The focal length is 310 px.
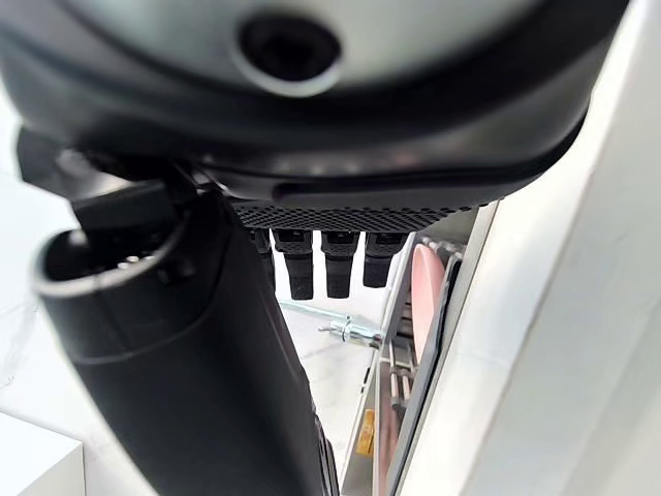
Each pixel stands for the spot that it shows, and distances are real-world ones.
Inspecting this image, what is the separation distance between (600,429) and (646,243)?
7.7cm

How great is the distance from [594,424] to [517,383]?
0.103ft

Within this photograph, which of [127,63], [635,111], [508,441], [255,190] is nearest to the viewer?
[127,63]

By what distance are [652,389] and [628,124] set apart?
0.324ft

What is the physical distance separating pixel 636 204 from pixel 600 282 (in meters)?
0.03

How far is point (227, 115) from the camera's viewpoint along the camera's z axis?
1.82 inches

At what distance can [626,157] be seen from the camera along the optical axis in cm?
10.3

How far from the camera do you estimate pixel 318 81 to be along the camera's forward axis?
0.04 metres

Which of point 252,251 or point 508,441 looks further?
point 508,441

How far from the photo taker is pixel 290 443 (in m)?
0.07

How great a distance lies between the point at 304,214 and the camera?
9.2cm

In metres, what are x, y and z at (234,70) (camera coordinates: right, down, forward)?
(-0.013, -0.025, 0.042)

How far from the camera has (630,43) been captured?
0.315ft

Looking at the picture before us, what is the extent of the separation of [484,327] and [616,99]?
0.375ft

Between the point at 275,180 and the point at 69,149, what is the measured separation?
33 mm

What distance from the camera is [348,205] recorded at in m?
0.07

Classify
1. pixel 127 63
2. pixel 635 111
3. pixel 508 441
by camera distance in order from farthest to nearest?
1. pixel 508 441
2. pixel 635 111
3. pixel 127 63

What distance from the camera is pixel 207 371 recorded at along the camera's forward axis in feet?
0.17

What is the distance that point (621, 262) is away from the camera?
0.358 feet

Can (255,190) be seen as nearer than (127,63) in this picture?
No

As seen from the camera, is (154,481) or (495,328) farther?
(495,328)

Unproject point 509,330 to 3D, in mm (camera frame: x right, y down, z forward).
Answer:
(80, 31, 138)

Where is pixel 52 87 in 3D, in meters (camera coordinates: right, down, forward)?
(-0.038, -0.024, 0.042)
